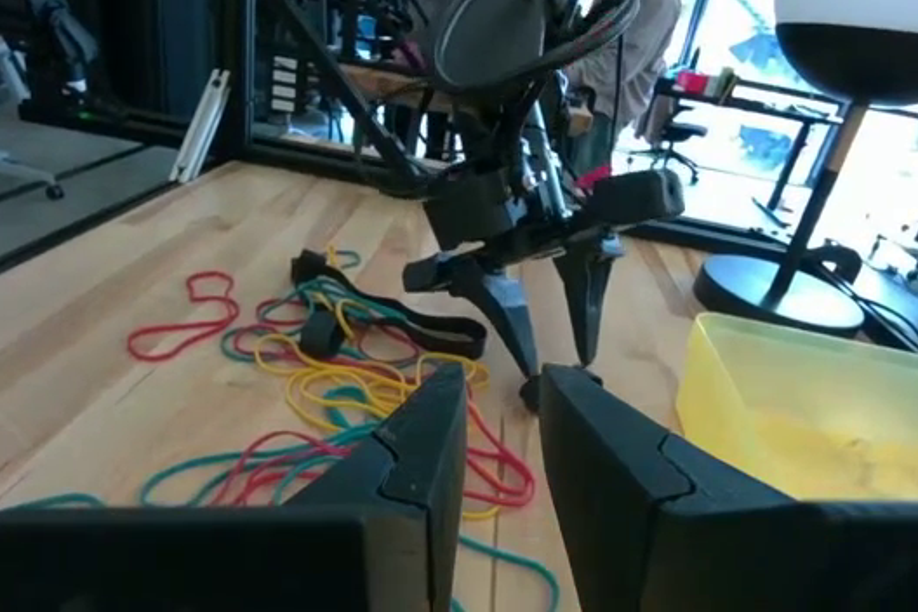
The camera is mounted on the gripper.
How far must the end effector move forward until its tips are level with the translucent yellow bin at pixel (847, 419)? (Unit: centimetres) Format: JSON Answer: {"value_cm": 24.7}
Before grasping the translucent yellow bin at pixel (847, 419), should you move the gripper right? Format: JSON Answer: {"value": true}
